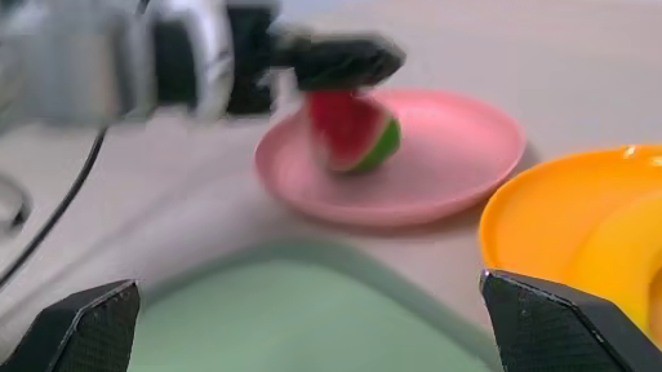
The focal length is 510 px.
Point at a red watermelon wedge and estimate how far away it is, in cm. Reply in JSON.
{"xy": [351, 128], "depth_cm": 34.8}
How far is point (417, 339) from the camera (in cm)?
25.6
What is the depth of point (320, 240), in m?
0.33
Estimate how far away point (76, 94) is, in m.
0.25
